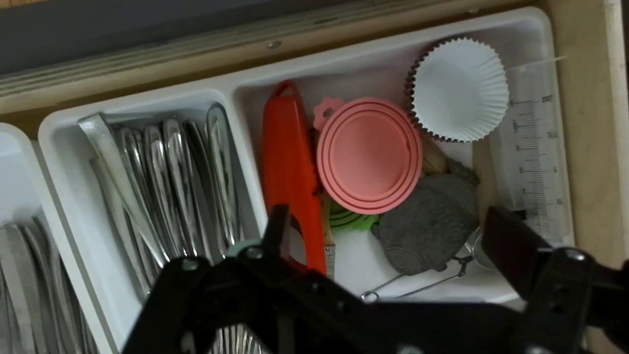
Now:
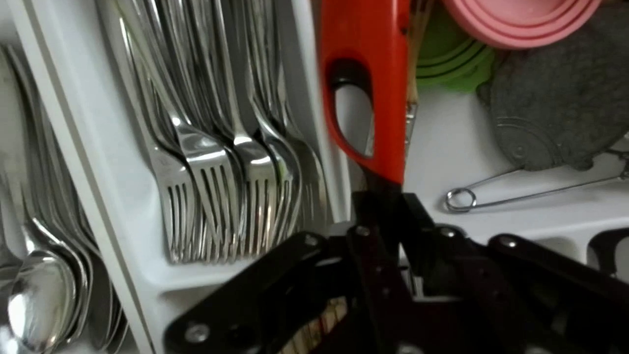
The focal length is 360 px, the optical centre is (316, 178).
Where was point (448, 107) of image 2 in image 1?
[354, 240]
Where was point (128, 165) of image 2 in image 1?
[131, 311]
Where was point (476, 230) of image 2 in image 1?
hidden
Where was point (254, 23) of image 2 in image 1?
[221, 204]
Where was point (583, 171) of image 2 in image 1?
[441, 272]
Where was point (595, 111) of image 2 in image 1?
[442, 235]
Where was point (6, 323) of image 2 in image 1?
out of view
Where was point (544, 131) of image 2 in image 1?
[415, 249]
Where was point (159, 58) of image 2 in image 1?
[157, 237]
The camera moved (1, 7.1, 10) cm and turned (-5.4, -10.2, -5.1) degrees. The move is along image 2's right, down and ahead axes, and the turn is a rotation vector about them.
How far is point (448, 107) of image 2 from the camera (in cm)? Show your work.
In image 1: (354, 240)
Lens distortion: small
With the camera's turn undone = (354, 240) rotated by (5.4, 10.2, 5.1) degrees = (415, 213)
Shift in y = 213 − 107 = 106 px
Pixels from centre = 213 − 178 = 35 px
Depth = (focal length × move down − pixels from centre × move ahead) ÷ shift = (360 × 7.1 − 35 × 10) ÷ 106 = (2556 − 350) ÷ 106 = 2206 ÷ 106 = 20.8 cm
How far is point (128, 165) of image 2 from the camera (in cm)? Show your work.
In image 1: (131, 311)
Lens distortion: small
With the camera's turn undone = (131, 311) rotated by (5.4, 10.2, 5.1) degrees = (201, 253)
Shift in y = 253 − 165 = 88 px
Pixels from centre = 253 − 178 = 75 px
Depth = (focal length × move down − pixels from centre × move ahead) ÷ shift = (360 × 7.1 − 75 × 10) ÷ 88 = (2556 − 750) ÷ 88 = 1806 ÷ 88 = 20.5 cm
